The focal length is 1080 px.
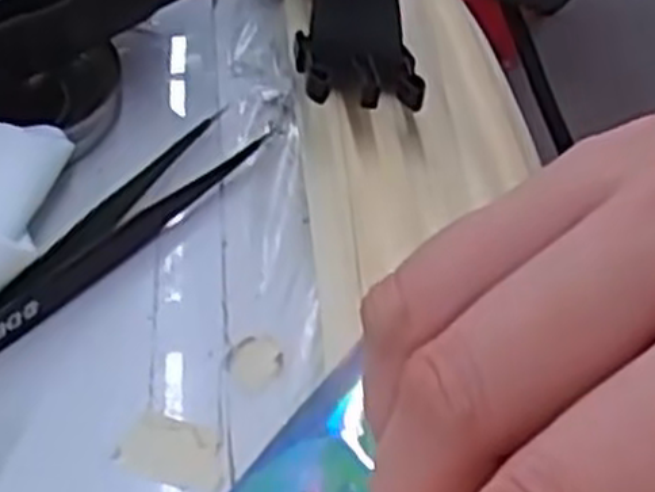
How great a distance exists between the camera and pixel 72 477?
0.627 feet

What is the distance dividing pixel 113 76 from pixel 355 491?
0.138 metres

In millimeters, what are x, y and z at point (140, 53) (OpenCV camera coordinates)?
(-52, -53, 296)

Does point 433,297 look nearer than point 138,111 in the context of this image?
Yes

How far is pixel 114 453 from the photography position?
196 millimetres

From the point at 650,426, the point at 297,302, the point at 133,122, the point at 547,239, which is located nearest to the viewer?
the point at 650,426

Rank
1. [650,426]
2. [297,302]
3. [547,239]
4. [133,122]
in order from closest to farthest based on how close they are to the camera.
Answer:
1. [650,426]
2. [547,239]
3. [297,302]
4. [133,122]

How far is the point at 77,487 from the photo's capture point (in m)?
0.190

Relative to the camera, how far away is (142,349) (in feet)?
0.711

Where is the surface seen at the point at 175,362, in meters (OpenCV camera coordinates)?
(-0.030, 0.023, 0.214)

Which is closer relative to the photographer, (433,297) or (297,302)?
(433,297)

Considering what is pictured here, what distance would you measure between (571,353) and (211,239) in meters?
0.119

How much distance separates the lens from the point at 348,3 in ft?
0.952

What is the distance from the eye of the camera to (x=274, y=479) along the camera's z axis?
0.194 metres

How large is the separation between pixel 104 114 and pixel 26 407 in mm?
90

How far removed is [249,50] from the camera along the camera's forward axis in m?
0.308

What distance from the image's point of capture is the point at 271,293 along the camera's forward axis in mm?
232

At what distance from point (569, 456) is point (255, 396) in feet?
0.294

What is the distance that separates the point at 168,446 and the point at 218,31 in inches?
6.17

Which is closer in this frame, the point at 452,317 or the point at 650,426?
the point at 650,426

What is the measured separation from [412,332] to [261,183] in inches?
4.39

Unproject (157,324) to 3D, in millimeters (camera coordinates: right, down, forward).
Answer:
(-35, 16, 223)

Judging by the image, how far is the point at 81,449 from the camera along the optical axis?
19.6cm
